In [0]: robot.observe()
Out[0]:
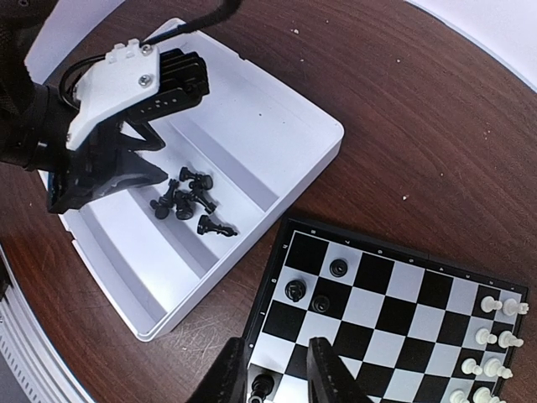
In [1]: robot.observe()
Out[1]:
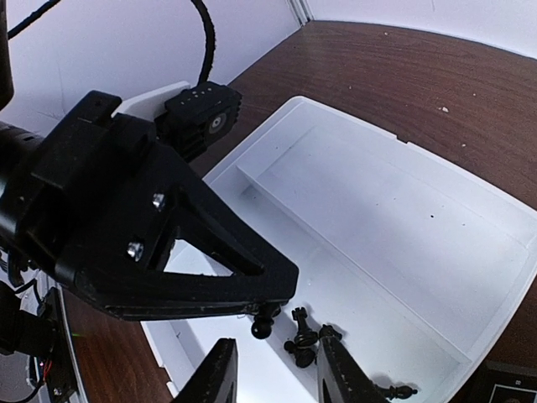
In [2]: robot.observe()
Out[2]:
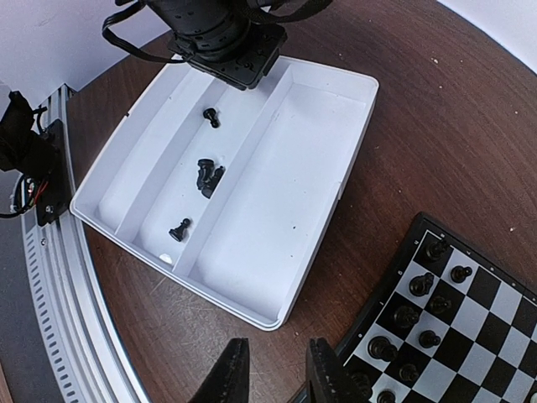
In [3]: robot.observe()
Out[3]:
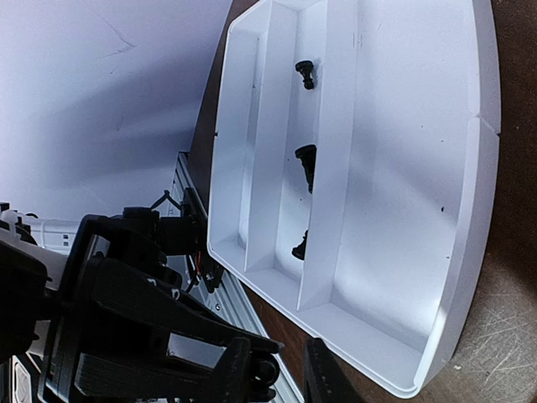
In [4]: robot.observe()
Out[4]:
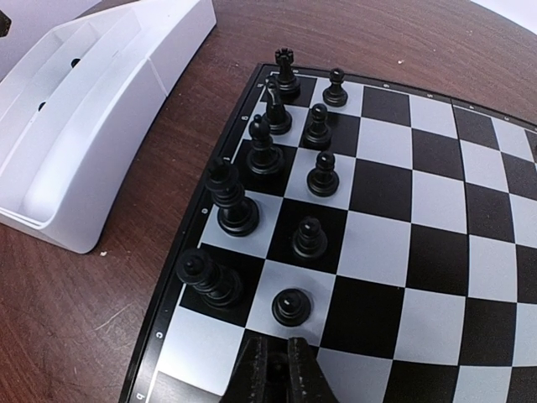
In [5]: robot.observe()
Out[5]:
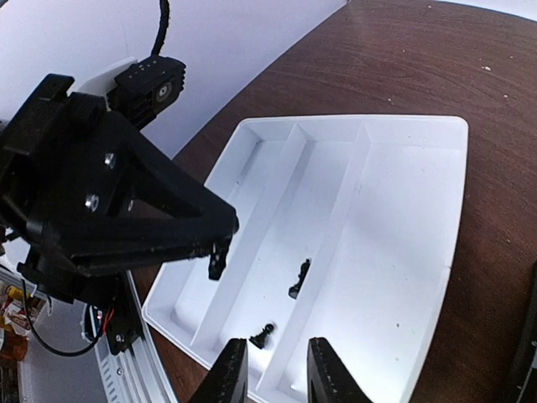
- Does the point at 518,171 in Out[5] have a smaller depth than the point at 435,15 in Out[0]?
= Yes.
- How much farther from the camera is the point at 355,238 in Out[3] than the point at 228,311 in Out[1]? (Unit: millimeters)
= 83
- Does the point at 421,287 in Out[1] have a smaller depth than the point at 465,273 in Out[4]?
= No.
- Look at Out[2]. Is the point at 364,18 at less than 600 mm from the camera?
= Yes.
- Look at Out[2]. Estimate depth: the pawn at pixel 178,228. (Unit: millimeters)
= 281
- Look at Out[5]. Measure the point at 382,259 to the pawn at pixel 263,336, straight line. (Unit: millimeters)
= 122
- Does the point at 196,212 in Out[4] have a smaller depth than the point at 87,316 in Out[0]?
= Yes.
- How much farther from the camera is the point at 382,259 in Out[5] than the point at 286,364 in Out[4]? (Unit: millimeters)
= 135
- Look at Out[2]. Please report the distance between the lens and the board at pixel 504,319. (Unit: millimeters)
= 186
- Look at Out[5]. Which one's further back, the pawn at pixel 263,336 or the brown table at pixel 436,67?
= brown table
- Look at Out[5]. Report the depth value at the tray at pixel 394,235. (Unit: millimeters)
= 227
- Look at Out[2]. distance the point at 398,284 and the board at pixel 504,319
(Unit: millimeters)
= 119
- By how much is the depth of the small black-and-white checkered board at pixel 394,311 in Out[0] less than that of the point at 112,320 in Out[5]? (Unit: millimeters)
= 111
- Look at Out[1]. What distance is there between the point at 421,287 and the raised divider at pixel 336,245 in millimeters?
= 77
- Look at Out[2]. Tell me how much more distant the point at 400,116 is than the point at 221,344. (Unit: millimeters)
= 64
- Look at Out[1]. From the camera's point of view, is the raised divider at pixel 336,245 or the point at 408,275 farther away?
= raised divider at pixel 336,245
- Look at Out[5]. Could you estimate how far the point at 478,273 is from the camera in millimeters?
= 175
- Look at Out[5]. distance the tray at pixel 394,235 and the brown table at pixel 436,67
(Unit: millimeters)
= 239
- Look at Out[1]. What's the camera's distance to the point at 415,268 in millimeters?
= 190
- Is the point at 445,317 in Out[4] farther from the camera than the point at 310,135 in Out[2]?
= No.
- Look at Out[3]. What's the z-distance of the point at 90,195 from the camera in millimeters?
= 556
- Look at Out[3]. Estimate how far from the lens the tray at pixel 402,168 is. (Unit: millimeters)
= 159
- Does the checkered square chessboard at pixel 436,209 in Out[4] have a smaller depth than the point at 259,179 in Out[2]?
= Yes.
